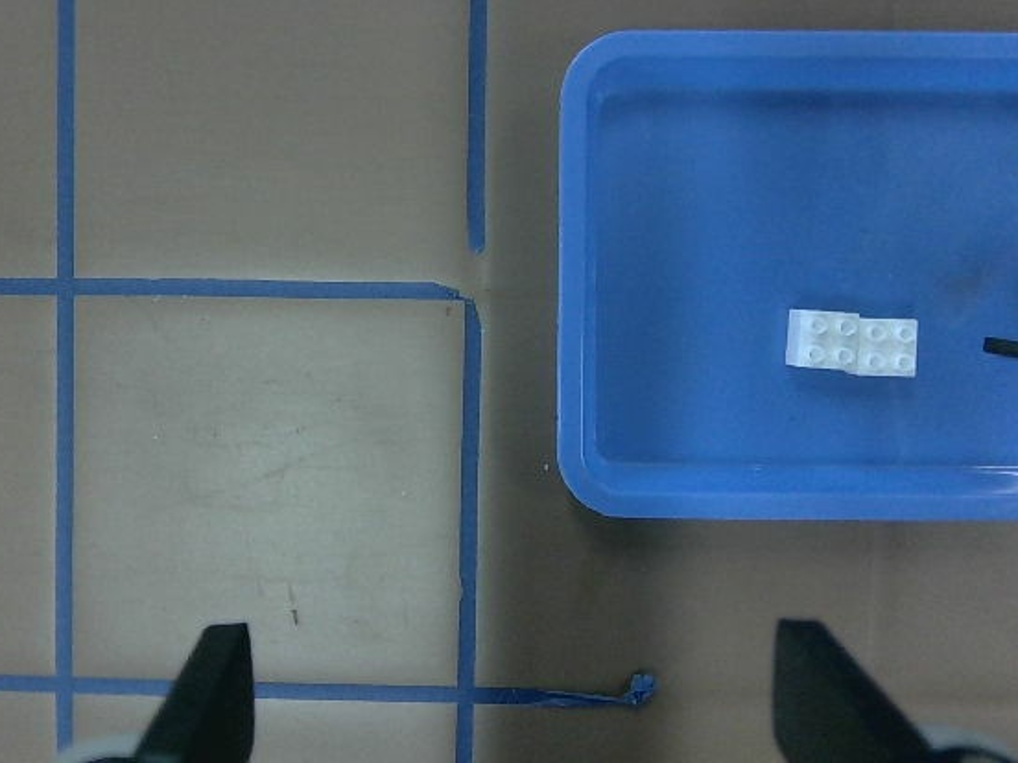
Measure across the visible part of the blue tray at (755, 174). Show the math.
Actual span ≈ 26.4 cm
Edge pixels: (797, 516), (799, 33)
Span in pixels = √((799 - 797)² + (516 - 33)²) = 483 px
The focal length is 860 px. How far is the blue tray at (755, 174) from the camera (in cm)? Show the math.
Distance = focal length × actual span / span in pixels = 860 × 26.4 / 483 = 47.0 cm
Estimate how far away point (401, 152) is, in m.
0.50
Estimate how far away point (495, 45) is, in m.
0.50
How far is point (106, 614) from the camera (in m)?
0.52
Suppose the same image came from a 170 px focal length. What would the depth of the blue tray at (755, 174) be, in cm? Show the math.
Distance = focal length × actual span / span in pixels = 170 × 26.4 / 483 = 9.3 cm
